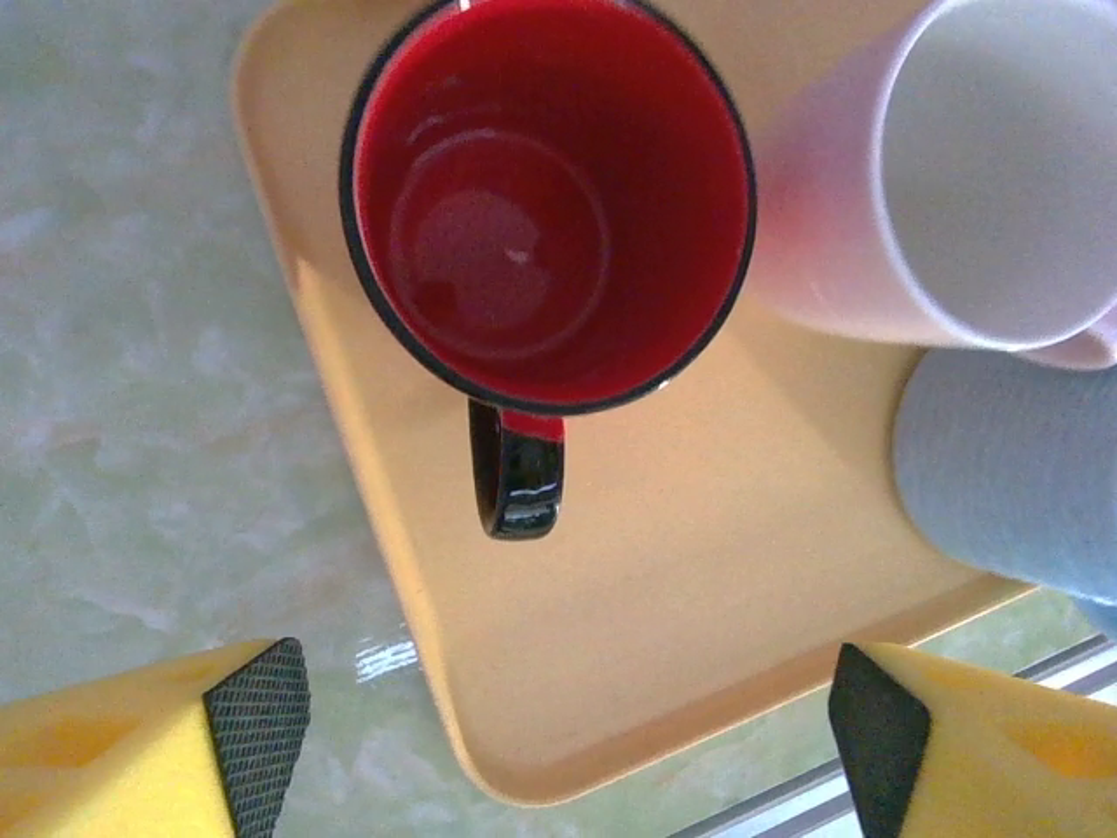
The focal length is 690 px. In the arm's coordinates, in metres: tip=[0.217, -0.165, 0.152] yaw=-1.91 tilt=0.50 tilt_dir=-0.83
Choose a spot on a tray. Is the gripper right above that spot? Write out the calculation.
Tray: pixel (698, 576)
Where the gripper would land: (499, 529)
Gap right in the image: about 0.085 m
Gap up in the image: about -0.040 m
Image right, in the arm's axes = (cos(yaw), sin(yaw)) = (cos(-1.91), sin(-1.91)) = (-0.333, -0.943)
Image up, in the arm's axes = (-sin(yaw), cos(yaw)) = (0.943, -0.333)
Move = gap right * image right + gap up * image up = 0.085 * (-0.333, -0.943) + (-0.040) * (0.943, -0.333) = (-0.066, -0.067) m
Target = tip + move = (0.217, -0.165) + (-0.066, -0.067) = (0.151, -0.232) m
Length of the move = sqrt((-0.066)^2 + (-0.067)^2) = 0.094 m
Lined up (within 0.02 m)? 0.094 >= 0.02, so no
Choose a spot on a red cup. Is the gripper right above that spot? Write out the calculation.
Red cup: pixel (550, 191)
Where the gripper would land: (499, 529)
Gap right in the image: about 0.025 m
Gap up in the image: about 0.092 m
Image right, in the arm's axes = (cos(yaw), sin(yaw)) = (cos(-1.91), sin(-1.91)) = (-0.333, -0.943)
Image up, in the arm's axes = (-sin(yaw), cos(yaw)) = (0.943, -0.333)
Move = gap right * image right + gap up * image up = 0.025 * (-0.333, -0.943) + 0.092 * (0.943, -0.333) = (0.078, -0.054) m
Target = tip + move = (0.217, -0.165) + (0.078, -0.054) = (0.295, -0.219) m
Length of the move = sqrt(0.078^2 + (-0.054)^2) = 0.095 m
Lined up (within 0.02 m)? 0.095 >= 0.02, so no
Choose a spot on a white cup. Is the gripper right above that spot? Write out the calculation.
White cup: pixel (979, 177)
Where the gripper would land: (499, 529)
Gap right in the image: about 0.139 m
Gap up in the image: about 0.092 m
Image right, in the arm's axes = (cos(yaw), sin(yaw)) = (cos(-1.91), sin(-1.91)) = (-0.333, -0.943)
Image up, in the arm's axes = (-sin(yaw), cos(yaw)) = (0.943, -0.333)
Move = gap right * image right + gap up * image up = 0.139 * (-0.333, -0.943) + 0.092 * (0.943, -0.333) = (0.040, -0.162) m
Target = tip + move = (0.217, -0.165) + (0.040, -0.162) = (0.257, -0.327) m
Length of the move = sqrt(0.040^2 + (-0.162)^2) = 0.167 m
Lined up (within 0.02 m)? 0.167 >= 0.02, so no
